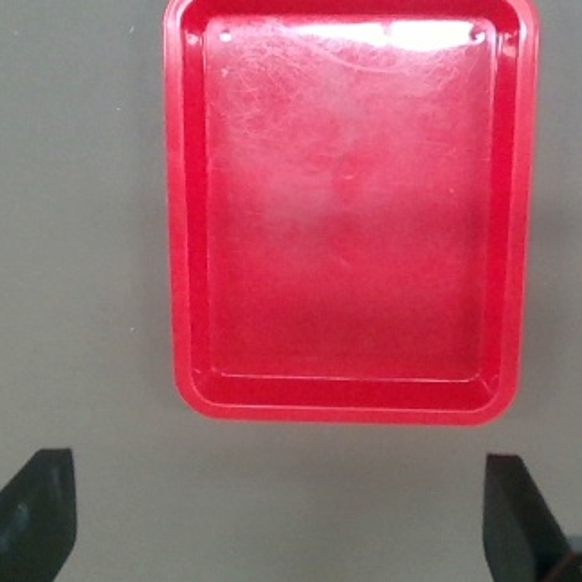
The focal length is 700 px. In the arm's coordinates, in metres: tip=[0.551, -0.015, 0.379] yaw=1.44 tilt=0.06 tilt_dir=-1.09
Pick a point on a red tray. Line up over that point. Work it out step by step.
Red tray: pixel (350, 114)
Spot straight below the gripper: (337, 218)
Offset right in the image ~ 0.011 m
Offset up in the image ~ 0.081 m
Image right, in the arm's axes = (cos(yaw), sin(yaw)) = (cos(1.44), sin(1.44)) = (0.130, 0.991)
Image up, in the arm's axes = (-sin(yaw), cos(yaw)) = (-0.991, 0.130)
Move = offset right * image right + offset up * image up = 0.011 * (0.130, 0.991) + 0.081 * (-0.991, 0.130) = (-0.079, 0.021) m
Target = tip + move = (0.551, -0.015) + (-0.079, 0.021) = (0.472, 0.006) m
Distance to move = sqrt((-0.079)**2 + 0.021**2) = 0.082 m
Lined up before moving (within 0.02 m)? 0.082 >= 0.02, so no
